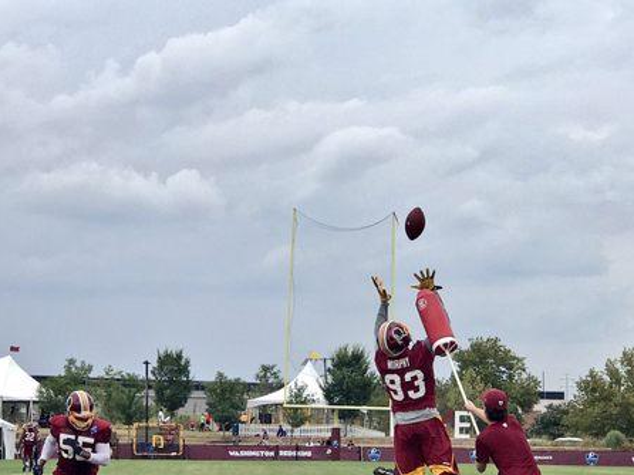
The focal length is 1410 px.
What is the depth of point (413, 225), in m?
15.23
